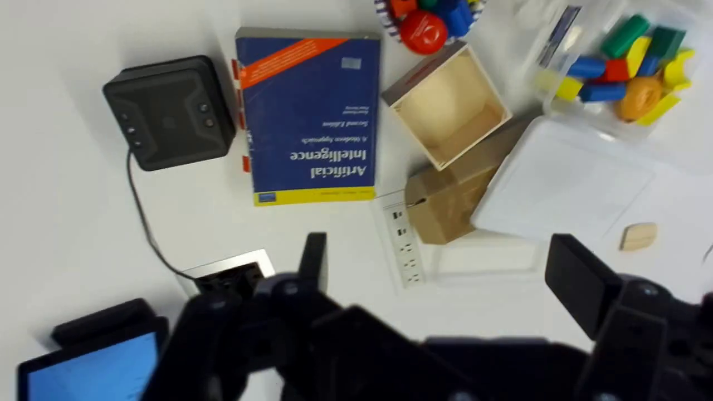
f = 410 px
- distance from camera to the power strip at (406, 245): 759 mm
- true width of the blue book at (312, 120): 185 mm
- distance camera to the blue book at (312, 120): 571 mm
